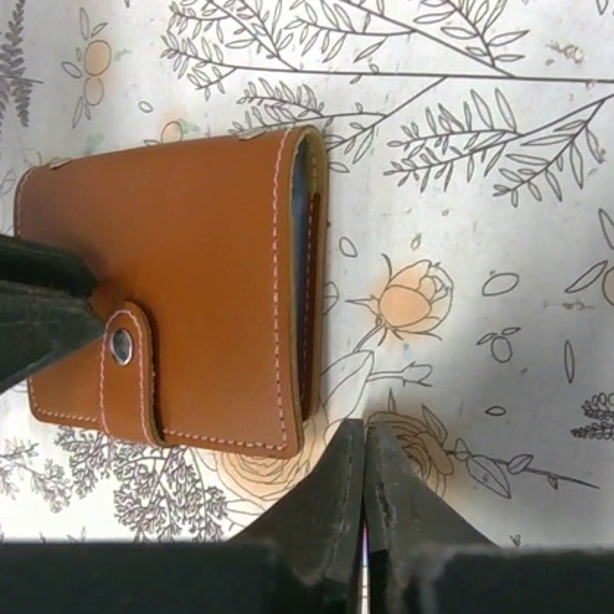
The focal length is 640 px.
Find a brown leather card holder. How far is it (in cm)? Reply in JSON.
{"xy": [188, 219], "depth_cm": 15.7}
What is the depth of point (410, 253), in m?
0.15
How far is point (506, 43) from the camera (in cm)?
13.2
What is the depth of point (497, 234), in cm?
13.6
